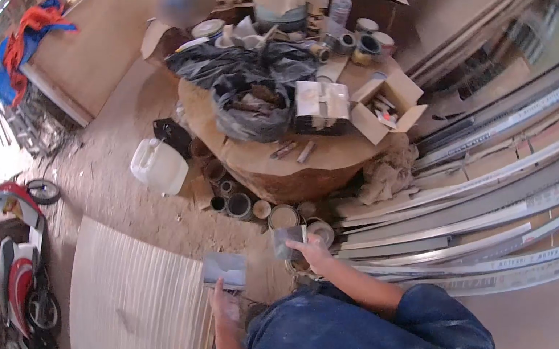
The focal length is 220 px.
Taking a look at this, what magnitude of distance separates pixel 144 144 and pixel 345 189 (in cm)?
127.9

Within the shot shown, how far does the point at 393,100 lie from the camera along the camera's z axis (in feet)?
2.546

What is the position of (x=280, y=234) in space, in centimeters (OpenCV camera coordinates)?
(0.4, 15.7, 56.9)

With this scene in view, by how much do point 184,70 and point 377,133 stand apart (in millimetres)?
769

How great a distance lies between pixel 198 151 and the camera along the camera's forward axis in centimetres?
154.0

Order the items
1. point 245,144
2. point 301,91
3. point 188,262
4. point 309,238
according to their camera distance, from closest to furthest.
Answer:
point 309,238 → point 188,262 → point 301,91 → point 245,144

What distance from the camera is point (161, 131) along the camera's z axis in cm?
151.7

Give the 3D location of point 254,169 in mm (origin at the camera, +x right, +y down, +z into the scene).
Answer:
(-90, -19, 819)

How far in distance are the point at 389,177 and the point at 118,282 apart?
127.2 cm

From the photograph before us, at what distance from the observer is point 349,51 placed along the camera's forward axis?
901 mm

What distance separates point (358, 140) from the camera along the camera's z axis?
2.791 feet

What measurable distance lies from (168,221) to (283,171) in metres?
1.108

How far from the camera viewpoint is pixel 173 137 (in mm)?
1481

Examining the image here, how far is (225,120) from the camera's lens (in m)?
0.702

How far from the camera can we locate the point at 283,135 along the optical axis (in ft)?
2.673

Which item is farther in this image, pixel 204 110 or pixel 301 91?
pixel 204 110

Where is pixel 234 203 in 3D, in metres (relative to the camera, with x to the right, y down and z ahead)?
(-0.286, 0.182, 1.392)

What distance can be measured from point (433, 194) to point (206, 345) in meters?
1.040

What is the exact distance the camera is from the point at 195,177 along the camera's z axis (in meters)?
1.542

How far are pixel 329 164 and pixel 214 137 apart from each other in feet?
1.489

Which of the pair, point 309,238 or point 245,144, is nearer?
point 309,238

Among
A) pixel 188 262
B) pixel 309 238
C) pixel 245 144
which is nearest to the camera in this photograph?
pixel 309 238
